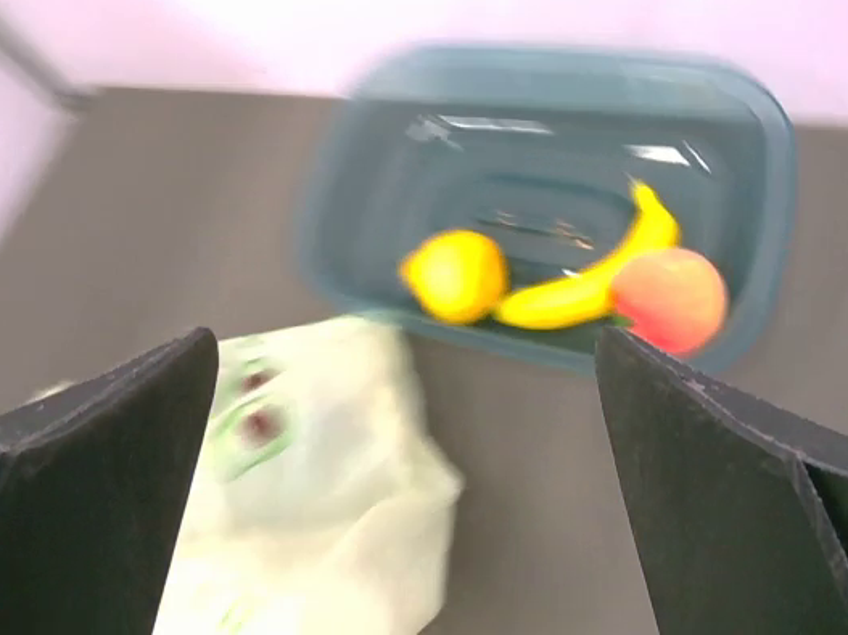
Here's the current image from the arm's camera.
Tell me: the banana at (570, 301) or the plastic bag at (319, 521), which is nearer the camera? plastic bag
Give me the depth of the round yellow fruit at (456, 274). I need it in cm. 49.0
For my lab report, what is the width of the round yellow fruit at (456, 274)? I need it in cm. 7.7
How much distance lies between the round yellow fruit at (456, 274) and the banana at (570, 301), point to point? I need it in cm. 9.0
